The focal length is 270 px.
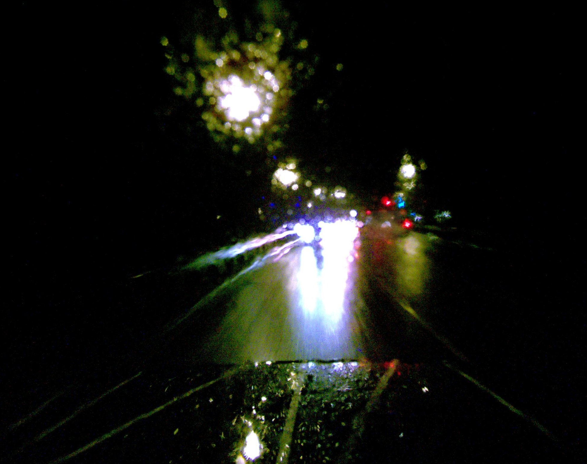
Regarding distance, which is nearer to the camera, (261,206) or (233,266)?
(233,266)

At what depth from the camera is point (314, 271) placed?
8757mm

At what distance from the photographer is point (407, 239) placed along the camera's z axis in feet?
73.0

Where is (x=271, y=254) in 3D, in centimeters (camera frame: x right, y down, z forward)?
(-103, 108, 1302)

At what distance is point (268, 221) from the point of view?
2841cm

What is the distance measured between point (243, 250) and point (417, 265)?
630cm

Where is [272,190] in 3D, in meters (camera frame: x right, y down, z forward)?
(-5.58, -10.91, 71.39)

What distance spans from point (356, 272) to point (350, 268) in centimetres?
56

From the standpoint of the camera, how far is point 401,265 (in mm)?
9133

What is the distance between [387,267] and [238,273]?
4.86 metres

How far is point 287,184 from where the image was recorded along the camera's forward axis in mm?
41274

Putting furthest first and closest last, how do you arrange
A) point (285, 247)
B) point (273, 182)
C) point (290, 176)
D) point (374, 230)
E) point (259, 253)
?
1. point (273, 182)
2. point (290, 176)
3. point (374, 230)
4. point (285, 247)
5. point (259, 253)

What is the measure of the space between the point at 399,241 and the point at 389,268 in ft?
48.8

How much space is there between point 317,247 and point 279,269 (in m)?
7.77

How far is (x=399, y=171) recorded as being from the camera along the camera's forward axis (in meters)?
56.2

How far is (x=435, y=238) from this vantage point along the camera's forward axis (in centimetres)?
1906

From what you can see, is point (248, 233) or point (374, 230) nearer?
point (374, 230)

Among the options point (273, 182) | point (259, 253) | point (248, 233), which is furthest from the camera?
point (273, 182)

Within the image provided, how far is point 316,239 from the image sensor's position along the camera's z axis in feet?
56.4

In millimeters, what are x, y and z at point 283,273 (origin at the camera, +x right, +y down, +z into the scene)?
(-318, 1325, 8774)

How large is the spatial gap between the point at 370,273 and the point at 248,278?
3629mm

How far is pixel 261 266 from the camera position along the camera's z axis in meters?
10.2

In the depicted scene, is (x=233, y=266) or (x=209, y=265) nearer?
(x=209, y=265)
